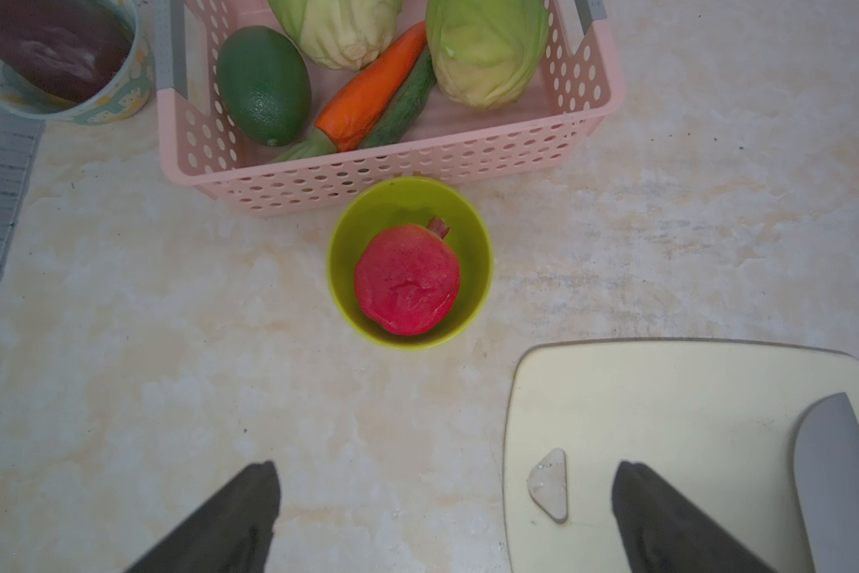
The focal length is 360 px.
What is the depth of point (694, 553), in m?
0.063
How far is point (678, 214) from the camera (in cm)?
29.6
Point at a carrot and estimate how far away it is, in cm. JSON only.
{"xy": [376, 85], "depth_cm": 28.7}
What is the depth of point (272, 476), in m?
0.090
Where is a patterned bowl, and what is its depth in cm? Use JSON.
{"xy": [118, 104], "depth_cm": 27.7}
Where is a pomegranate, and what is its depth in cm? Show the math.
Pixel: (406, 279)
Endpoints: (395, 227), (420, 334)
Size in pixels = √((420 - 395)² + (334 - 227)²) = 110 px
Real size ≈ 6.5 cm
Distance = focal length · real size / size in pixels = 360 · 6.5 / 110 = 21.3 cm
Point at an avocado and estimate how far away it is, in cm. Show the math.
Pixel: (264, 85)
Endpoints: (219, 92), (310, 79)
Size in pixels = √((310 - 219)² + (92 - 79)²) = 92 px
Real size ≈ 6.4 cm
Distance = focal length · real size / size in pixels = 360 · 6.4 / 92 = 25.0 cm
